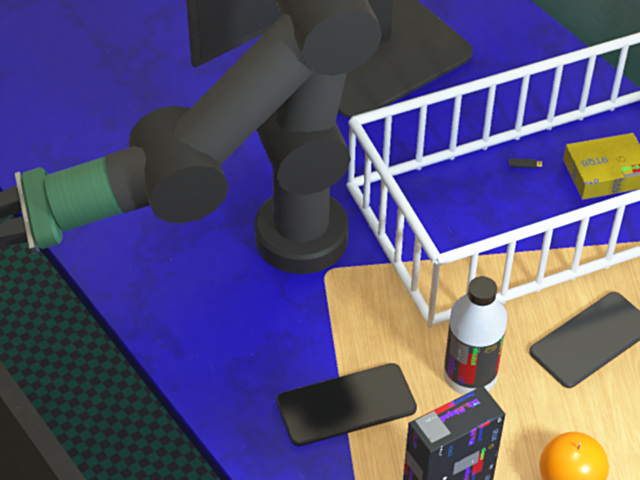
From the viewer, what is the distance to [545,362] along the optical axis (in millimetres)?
1651

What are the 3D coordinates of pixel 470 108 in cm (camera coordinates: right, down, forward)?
(19.7, -17.2, 192.4)

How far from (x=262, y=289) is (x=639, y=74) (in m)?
0.692

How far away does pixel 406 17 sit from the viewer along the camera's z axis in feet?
6.638

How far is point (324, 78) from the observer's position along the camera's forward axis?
5.042 feet

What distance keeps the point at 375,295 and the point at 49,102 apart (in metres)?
0.526

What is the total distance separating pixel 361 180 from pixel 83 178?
1.344ft

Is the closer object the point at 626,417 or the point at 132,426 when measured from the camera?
the point at 626,417

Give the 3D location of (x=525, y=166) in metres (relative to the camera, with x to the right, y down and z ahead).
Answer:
(0.258, -0.092, 1.851)

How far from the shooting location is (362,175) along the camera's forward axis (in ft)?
5.994

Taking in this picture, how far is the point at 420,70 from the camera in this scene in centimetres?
195.5

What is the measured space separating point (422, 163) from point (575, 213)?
263mm

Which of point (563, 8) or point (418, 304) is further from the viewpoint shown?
point (563, 8)

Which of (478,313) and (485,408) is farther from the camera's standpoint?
(478,313)

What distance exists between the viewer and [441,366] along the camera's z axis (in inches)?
65.20

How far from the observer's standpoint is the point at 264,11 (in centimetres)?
177.8

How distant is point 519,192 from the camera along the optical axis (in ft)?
5.999
